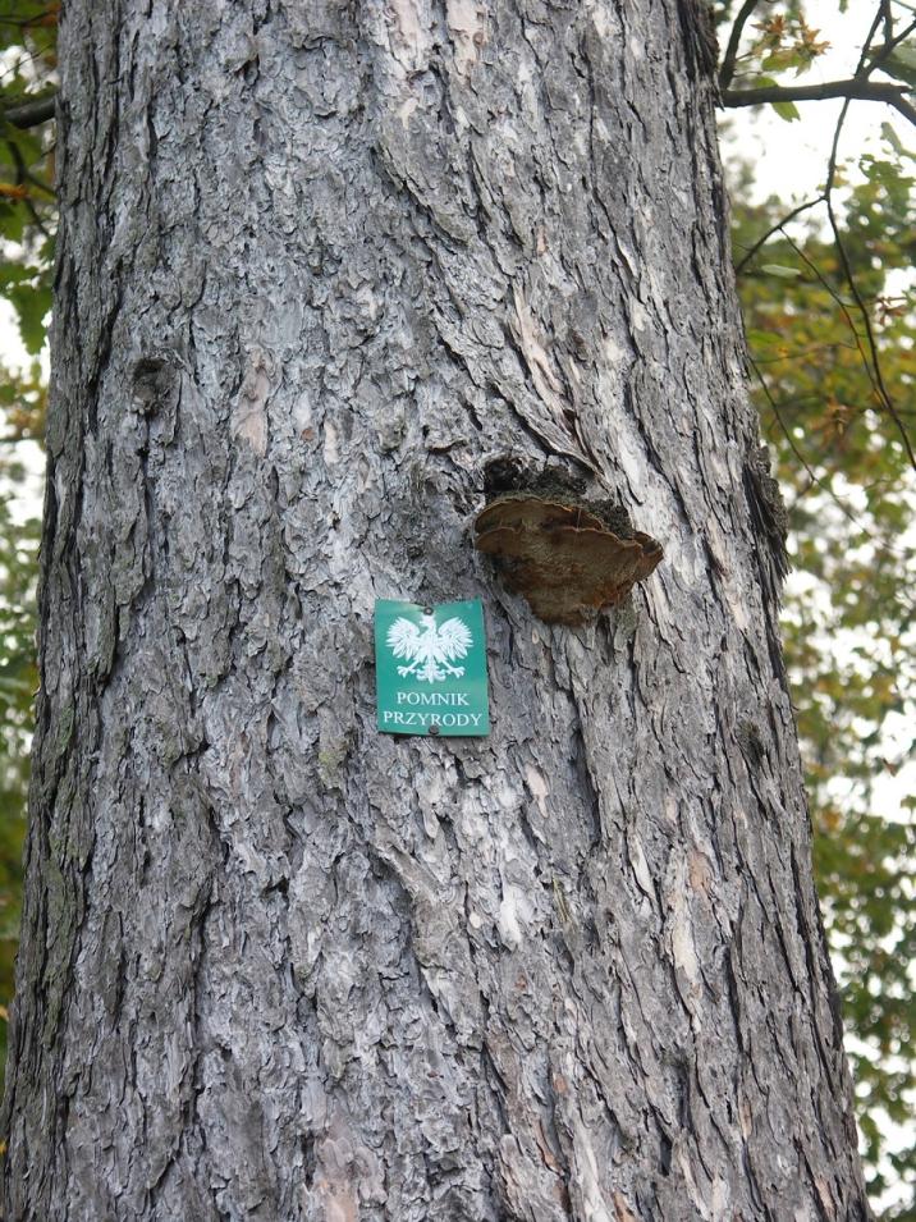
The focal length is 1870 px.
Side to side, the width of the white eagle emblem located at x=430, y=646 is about 0.11 m.
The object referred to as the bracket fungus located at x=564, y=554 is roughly 0.23 m long.
